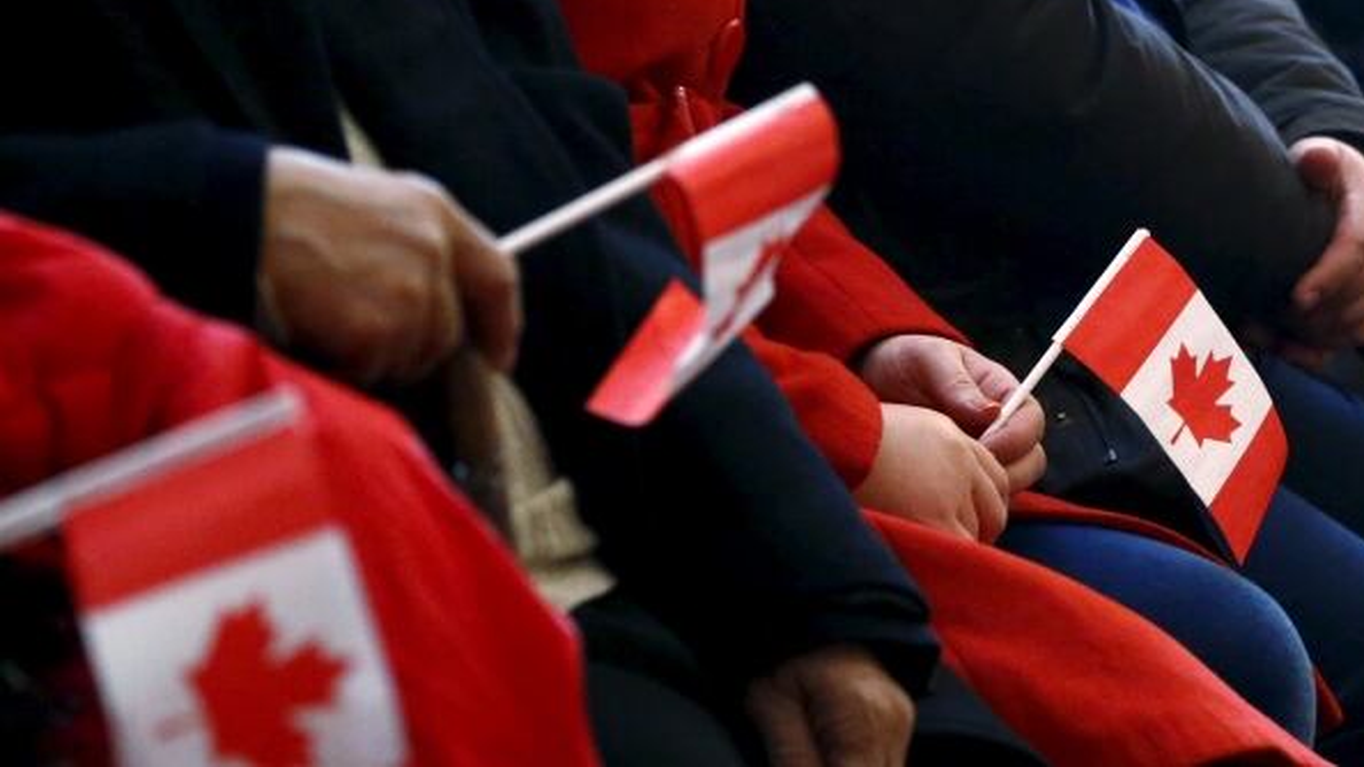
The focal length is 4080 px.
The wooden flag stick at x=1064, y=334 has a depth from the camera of 6 ft.
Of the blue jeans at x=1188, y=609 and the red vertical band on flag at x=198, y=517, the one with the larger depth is the blue jeans.
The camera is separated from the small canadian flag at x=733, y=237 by 5 ft.
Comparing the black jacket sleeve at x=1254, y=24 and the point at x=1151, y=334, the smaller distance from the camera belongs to the point at x=1151, y=334.
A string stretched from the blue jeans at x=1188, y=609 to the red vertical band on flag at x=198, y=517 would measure 2 ft.
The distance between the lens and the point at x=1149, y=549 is 6 ft.
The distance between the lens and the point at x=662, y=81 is 6 ft.
